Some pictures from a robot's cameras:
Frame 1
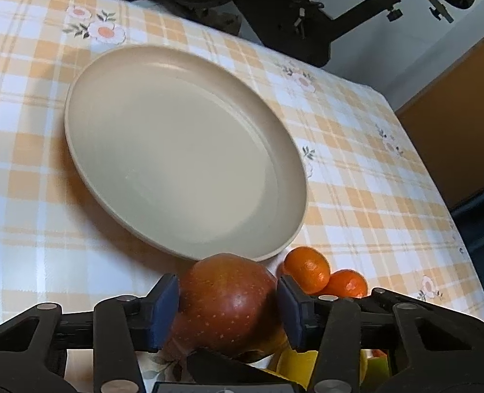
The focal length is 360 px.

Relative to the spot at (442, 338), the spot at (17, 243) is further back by 9.2 cm.
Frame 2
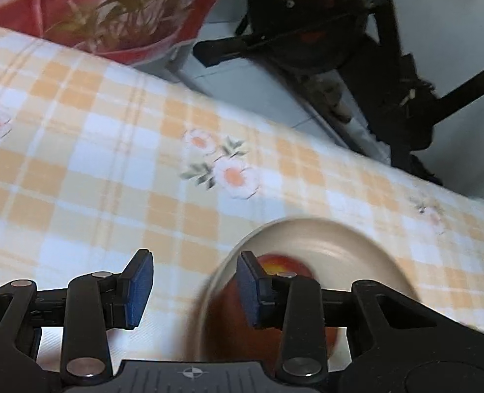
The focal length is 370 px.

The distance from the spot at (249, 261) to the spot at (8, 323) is 8.9 cm.
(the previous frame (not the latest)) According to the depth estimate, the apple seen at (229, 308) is 14.4 cm from the camera.
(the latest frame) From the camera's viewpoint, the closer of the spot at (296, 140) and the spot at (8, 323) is the spot at (8, 323).
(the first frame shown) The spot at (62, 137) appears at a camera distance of 22.0 cm.
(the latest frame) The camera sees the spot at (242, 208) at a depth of 26.8 cm.
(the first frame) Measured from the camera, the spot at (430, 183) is 55.2 cm away.
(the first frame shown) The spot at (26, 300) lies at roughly 15.9 cm from the camera.
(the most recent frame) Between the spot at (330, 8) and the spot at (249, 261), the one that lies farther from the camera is the spot at (330, 8).
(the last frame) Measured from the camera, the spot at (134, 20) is 63.2 cm away.
